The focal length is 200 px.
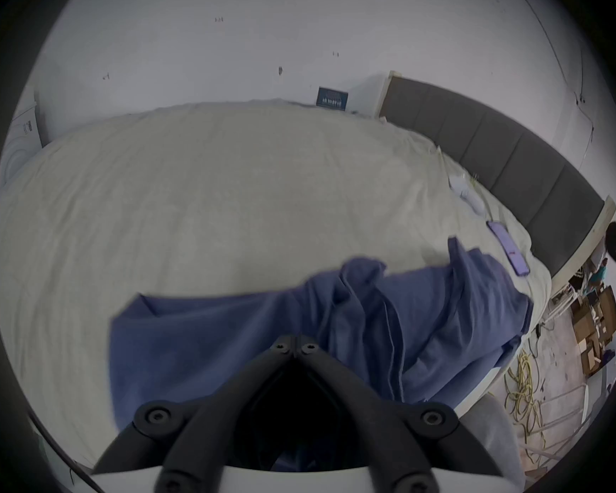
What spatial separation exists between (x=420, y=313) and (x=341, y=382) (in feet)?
0.417

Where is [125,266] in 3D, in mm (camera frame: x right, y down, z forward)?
(-173, 19, 138)

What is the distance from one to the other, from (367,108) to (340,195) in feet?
3.547

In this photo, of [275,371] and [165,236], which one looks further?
[165,236]

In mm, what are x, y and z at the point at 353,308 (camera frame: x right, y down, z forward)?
(35, 47, 147)

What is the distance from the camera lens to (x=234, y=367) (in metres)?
0.111

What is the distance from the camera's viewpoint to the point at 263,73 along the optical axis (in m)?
0.746

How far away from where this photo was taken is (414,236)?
0.261 m

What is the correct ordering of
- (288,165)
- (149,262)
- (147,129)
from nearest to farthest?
(149,262), (288,165), (147,129)

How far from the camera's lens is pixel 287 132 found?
42.5 centimetres

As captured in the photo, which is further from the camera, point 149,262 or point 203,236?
point 203,236

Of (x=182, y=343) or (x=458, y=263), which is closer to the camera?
(x=182, y=343)

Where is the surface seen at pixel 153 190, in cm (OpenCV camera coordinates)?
(-20.8, -7.6, 21.2)

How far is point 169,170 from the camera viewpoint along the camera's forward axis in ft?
0.814

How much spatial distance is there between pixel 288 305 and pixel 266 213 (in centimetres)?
11.9

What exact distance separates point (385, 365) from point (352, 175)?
0.295m

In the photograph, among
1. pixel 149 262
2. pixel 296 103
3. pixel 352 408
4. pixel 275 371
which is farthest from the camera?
pixel 296 103

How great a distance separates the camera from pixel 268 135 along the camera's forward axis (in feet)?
1.286

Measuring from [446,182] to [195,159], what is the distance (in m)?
0.576

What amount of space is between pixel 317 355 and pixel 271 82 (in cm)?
114.8

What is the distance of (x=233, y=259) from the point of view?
0.175m

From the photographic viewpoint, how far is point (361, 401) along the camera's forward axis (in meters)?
0.054

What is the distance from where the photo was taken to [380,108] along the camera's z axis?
93.1 centimetres
